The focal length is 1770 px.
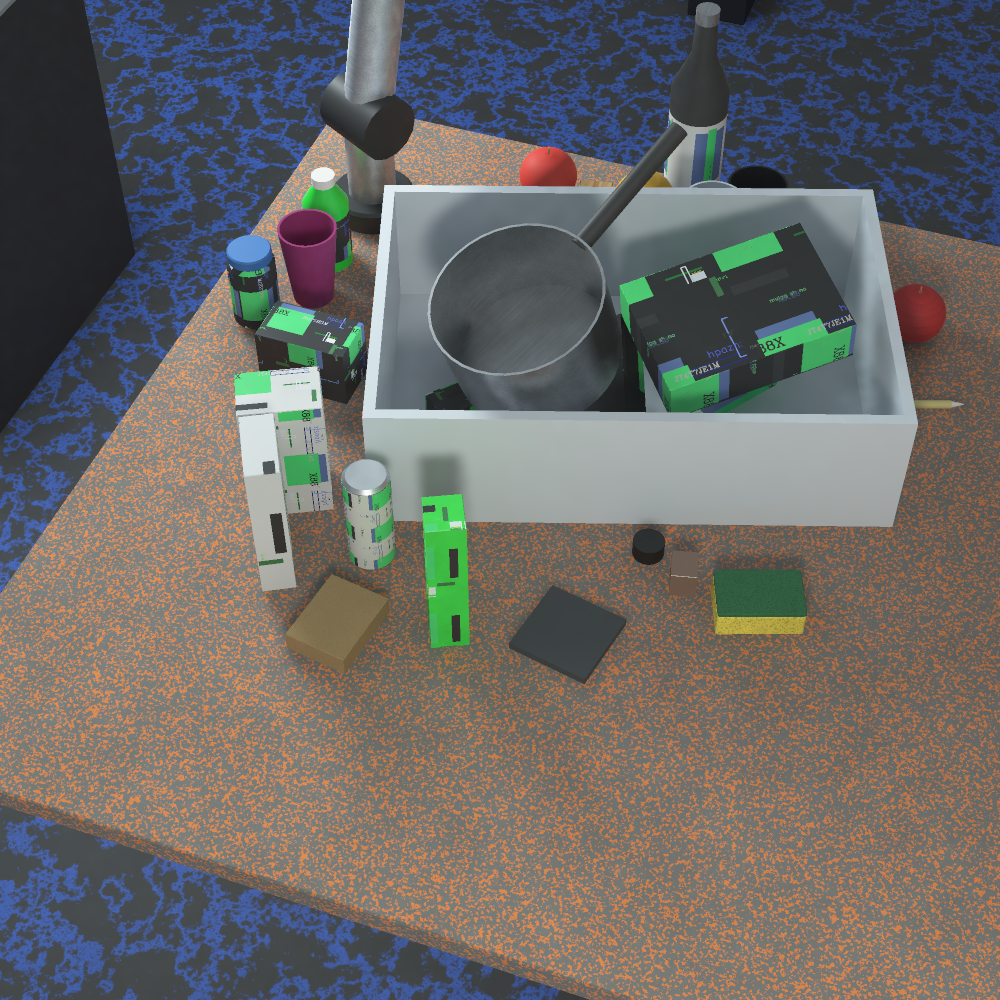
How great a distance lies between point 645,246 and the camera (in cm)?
223.0

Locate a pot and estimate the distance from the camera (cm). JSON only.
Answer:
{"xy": [536, 308], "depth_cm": 205.7}

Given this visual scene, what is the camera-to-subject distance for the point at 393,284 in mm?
2170

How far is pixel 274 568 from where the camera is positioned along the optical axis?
1.95m

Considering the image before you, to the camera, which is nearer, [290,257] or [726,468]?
[726,468]

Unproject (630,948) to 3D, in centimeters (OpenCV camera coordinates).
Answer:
(12.4, 42.7, 168.5)

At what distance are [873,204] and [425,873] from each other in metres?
0.99

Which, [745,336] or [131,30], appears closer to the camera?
[745,336]

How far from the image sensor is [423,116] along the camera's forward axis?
13.213 feet

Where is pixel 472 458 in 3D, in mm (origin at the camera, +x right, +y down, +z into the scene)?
(-30, -46, 1961)

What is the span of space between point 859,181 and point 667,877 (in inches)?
97.01

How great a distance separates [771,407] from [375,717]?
25.46 inches

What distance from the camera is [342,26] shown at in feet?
13.99

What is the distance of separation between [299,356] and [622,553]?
464mm

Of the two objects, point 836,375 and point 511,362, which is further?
point 836,375

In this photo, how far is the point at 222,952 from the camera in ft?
8.71

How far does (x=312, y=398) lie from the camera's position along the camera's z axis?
1938 millimetres

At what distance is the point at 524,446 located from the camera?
6.381 ft

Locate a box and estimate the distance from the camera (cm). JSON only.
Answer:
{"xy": [293, 430], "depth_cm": 194.8}
